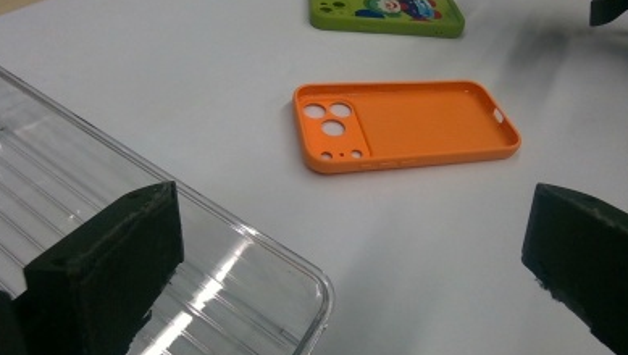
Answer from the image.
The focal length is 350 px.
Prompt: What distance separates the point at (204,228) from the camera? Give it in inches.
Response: 7.5 inches.

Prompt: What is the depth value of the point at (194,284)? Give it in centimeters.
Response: 17.2 centimeters.

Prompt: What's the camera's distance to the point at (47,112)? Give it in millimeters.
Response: 236 millimeters.

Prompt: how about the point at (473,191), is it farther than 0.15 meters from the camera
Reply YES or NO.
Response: YES.

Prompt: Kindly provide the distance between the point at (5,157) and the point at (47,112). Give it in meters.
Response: 0.041 meters.

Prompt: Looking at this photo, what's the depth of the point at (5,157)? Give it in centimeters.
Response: 21.0 centimeters.

